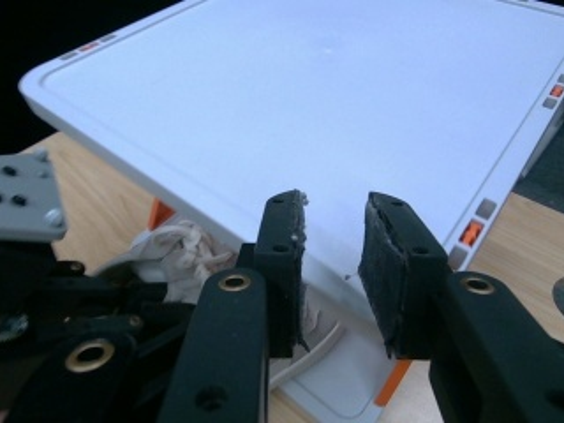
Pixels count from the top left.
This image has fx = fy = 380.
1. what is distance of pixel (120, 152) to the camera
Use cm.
Approx. 16.5 cm
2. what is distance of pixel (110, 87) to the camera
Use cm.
Approx. 20.8 cm
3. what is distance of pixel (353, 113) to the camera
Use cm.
Approx. 18.0 cm
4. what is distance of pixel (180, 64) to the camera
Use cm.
Approx. 22.0 cm
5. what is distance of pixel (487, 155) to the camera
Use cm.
Approx. 15.4 cm
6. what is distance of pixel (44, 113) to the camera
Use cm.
Approx. 19.9 cm
